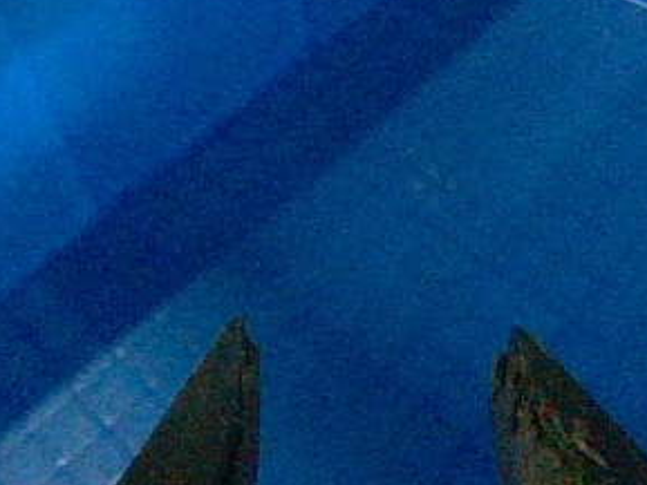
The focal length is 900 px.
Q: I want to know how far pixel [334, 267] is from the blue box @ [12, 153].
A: About 139 millimetres.
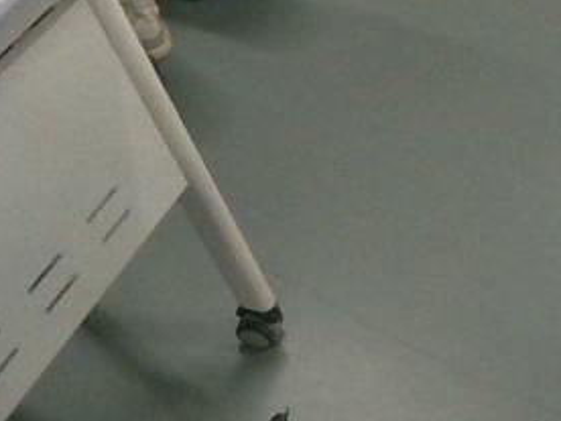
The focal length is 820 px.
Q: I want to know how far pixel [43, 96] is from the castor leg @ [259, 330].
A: About 499 millimetres.
